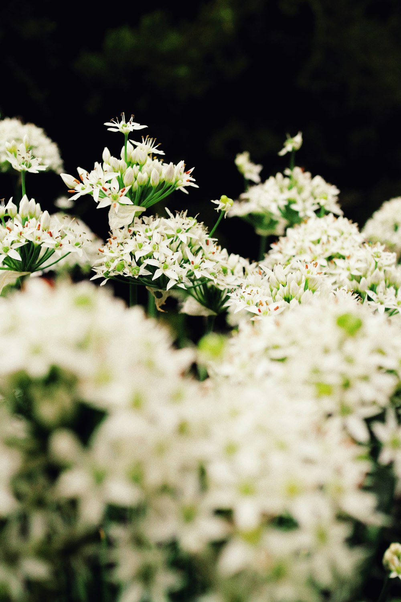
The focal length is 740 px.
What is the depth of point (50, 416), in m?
0.145
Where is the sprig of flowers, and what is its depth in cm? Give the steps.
Position in the image: (130, 177)
Endpoints: (69, 191), (192, 168)
Apparent size = √((192 − 69)² + (191 − 168)²) = 125 px
True size ≈ 4.0 cm
Distance from the camera = focal length × true size / apparent size = 740 × 4.0 / 125 = 23.7 cm
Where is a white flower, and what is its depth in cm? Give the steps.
Position in the image: (123, 125)
Endpoints: (103, 124), (146, 126)
Apparent size = √((146 − 103)² + (126 − 124)²) = 43 px
True size ≈ 1.4 cm
Distance from the camera = focal length × true size / apparent size = 740 × 1.4 / 43 = 24.1 cm
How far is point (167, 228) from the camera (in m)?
0.241
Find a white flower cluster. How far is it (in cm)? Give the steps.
Position in the image: (171, 258)
Endpoints: (104, 245), (244, 273)
Apparent size = √((244 − 104)² + (273 − 245)²) = 143 px
True size ≈ 4.6 cm
Distance from the camera = focal length × true size / apparent size = 740 × 4.6 / 143 = 23.8 cm
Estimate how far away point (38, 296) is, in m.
0.154
